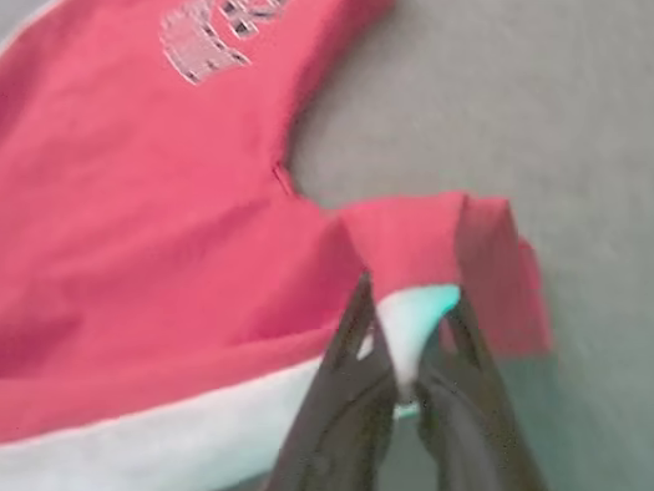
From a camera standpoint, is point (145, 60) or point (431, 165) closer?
point (431, 165)

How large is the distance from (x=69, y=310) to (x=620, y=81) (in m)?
0.210

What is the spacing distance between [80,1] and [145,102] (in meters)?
0.090

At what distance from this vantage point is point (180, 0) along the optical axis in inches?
11.87

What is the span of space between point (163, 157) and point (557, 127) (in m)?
0.156

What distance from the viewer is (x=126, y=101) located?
0.283 meters

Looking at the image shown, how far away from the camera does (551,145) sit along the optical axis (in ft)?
0.649

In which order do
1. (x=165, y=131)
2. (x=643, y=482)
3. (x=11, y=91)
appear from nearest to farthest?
(x=643, y=482), (x=165, y=131), (x=11, y=91)

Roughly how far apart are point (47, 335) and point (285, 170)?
0.341 ft

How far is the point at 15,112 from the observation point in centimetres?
31.2

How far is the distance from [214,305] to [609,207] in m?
0.135

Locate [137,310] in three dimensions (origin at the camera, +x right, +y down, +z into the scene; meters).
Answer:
(-0.067, 0.023, 0.228)

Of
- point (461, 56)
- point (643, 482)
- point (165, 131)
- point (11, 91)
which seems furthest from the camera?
point (11, 91)

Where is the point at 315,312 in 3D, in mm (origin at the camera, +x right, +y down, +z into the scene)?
(-3, 20, 190)

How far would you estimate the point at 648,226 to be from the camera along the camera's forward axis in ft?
0.579

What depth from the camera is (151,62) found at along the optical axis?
11.32 inches

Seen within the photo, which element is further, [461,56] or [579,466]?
[461,56]

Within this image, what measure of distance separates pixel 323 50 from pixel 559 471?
0.175m

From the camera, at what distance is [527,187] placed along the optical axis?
0.197 m

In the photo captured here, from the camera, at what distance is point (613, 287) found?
0.175 m

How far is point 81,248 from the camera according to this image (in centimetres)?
25.2

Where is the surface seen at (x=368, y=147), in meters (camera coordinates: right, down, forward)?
(0.015, -0.037, 0.229)

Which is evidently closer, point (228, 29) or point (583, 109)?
point (583, 109)
